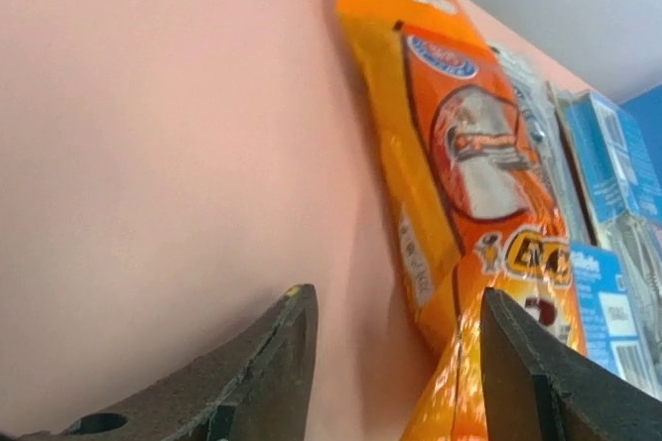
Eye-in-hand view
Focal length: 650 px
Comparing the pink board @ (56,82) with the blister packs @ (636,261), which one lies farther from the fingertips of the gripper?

the blister packs

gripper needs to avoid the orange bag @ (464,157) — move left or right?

left

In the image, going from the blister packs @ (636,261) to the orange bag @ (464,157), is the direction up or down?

up

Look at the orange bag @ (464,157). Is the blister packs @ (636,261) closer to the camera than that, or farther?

farther

